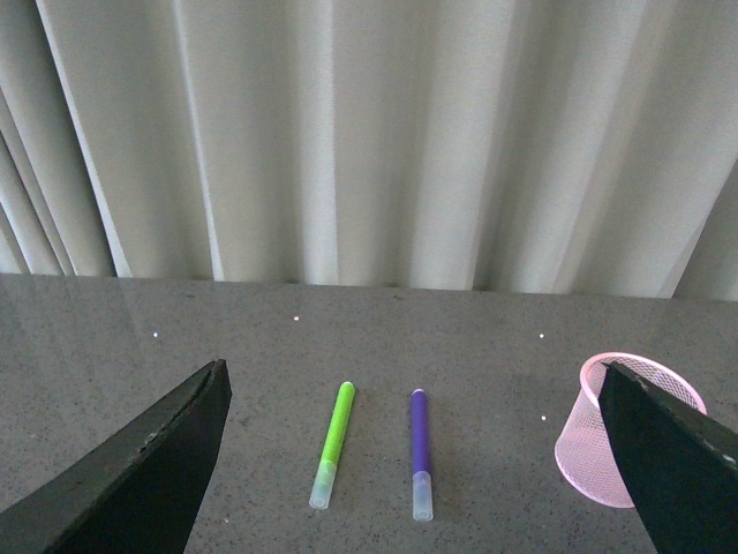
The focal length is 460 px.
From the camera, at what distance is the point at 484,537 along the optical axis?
1.182 feet

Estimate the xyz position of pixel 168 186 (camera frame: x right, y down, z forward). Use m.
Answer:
(-0.270, -0.132, 0.617)

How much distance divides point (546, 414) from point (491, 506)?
130 millimetres

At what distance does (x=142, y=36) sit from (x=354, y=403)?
0.465 meters

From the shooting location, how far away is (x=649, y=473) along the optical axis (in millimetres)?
85

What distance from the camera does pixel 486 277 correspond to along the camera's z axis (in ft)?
2.287

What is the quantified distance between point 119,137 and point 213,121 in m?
0.124

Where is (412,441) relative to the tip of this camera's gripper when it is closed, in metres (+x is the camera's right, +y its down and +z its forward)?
(0.032, 0.127, 0.333)

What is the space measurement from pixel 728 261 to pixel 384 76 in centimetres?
55.7

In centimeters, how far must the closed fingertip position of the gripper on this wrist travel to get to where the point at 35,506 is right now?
6.8

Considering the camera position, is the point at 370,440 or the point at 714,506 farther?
the point at 370,440

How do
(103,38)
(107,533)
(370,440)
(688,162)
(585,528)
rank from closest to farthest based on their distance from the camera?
(107,533)
(585,528)
(370,440)
(103,38)
(688,162)

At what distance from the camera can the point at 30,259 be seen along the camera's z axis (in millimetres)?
642

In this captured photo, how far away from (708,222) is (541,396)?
0.373 m

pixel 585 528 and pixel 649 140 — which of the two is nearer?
pixel 585 528

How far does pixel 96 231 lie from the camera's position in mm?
633

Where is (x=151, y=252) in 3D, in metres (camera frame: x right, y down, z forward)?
(-0.309, -0.045, 0.651)

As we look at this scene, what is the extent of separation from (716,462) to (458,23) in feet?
1.651

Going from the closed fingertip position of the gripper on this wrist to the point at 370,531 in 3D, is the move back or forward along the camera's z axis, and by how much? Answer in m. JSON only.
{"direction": "forward", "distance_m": 0.259}

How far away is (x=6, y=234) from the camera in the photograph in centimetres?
62.7

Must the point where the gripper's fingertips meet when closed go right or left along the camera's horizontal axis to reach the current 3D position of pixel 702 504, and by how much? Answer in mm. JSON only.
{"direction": "right", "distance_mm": 45}

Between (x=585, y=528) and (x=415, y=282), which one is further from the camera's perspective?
(x=415, y=282)

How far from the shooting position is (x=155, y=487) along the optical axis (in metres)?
0.072

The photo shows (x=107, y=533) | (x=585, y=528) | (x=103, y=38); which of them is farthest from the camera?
(x=103, y=38)

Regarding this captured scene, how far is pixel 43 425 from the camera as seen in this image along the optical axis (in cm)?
43.3

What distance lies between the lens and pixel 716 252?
65.2 centimetres

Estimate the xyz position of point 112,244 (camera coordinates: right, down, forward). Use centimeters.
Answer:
(-35.0, -5.5, 62.3)
